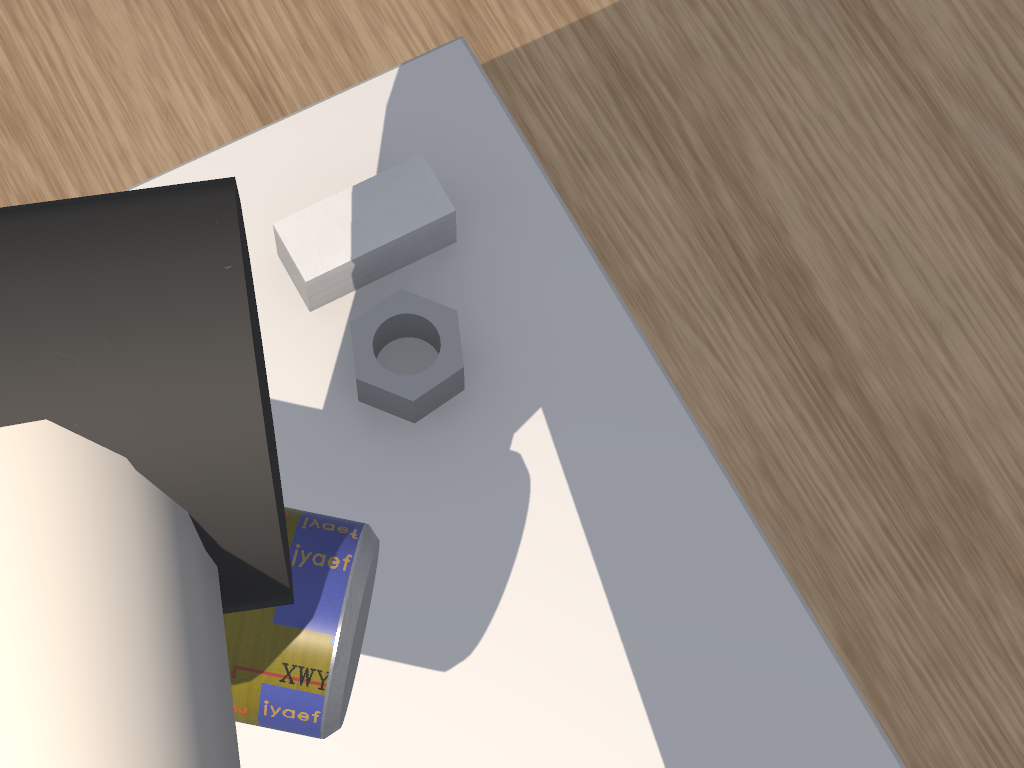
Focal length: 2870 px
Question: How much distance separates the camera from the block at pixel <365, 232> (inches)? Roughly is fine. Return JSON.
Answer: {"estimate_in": 41}

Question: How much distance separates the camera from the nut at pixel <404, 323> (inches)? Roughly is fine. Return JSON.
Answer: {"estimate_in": 41}

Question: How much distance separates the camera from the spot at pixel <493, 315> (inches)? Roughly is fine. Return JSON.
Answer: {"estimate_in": 41}

